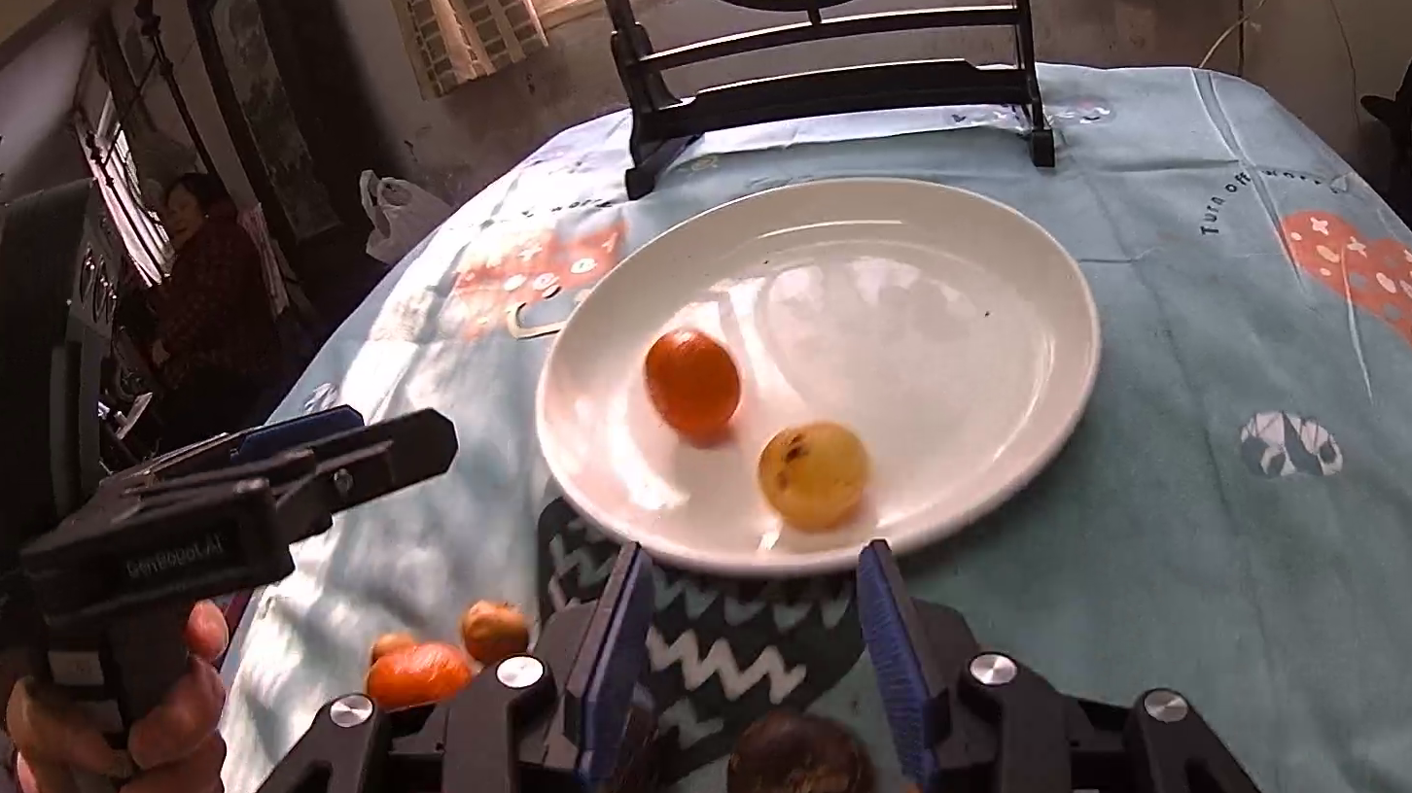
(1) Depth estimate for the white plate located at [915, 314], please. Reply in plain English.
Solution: The z-distance from the camera to the white plate located at [915, 314] is 28.8 cm.
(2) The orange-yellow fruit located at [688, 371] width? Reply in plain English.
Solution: The physical width of the orange-yellow fruit located at [688, 371] comes out to 4.4 cm.
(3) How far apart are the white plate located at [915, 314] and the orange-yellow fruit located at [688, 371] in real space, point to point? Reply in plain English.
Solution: Between the white plate located at [915, 314] and the orange-yellow fruit located at [688, 371], the distance is 12.0 cm.
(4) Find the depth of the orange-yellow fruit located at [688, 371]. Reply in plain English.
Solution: The orange-yellow fruit located at [688, 371] appears at a camera distance of 24.1 cm.
